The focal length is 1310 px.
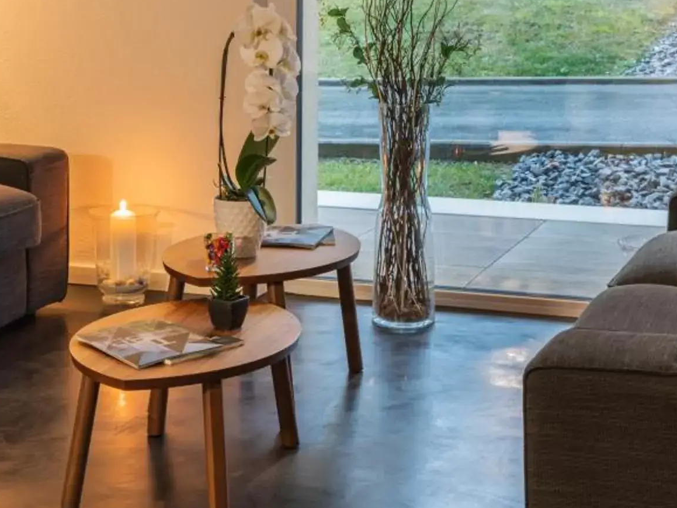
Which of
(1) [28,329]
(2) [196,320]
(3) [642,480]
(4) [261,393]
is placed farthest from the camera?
(1) [28,329]

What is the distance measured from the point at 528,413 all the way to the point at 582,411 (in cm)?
8

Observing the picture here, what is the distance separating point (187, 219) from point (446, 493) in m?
2.16

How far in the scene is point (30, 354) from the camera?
3.88m

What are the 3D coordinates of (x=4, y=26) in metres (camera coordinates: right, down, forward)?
(-1.26, -0.86, 4.85)

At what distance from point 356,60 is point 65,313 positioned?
4.38ft

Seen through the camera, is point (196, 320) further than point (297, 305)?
No

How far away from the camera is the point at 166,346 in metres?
2.65

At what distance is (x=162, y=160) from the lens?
4.74 m

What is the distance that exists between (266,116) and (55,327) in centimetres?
123

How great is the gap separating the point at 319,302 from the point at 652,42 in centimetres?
144

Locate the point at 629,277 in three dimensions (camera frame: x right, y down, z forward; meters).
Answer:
(0.65, 0.05, 2.97)

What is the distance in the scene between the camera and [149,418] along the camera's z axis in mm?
3163

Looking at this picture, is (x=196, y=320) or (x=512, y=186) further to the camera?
(x=512, y=186)

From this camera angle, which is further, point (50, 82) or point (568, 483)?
point (50, 82)

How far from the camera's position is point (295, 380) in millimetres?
3656

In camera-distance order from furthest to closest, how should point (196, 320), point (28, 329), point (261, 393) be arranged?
point (28, 329)
point (261, 393)
point (196, 320)

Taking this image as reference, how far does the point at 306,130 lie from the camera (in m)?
4.72

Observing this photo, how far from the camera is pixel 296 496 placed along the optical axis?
9.15ft

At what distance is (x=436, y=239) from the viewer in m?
4.65

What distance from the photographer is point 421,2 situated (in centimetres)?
455

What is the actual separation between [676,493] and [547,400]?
0.21 meters

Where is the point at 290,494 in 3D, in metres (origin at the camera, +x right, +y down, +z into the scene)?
(-0.10, 0.50, 2.80)
